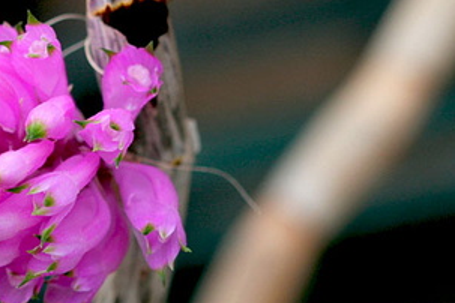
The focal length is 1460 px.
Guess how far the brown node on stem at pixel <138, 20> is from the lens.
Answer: 21.1 centimetres.
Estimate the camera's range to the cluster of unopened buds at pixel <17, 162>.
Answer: 19.5 centimetres.
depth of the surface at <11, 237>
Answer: 19.9 centimetres.
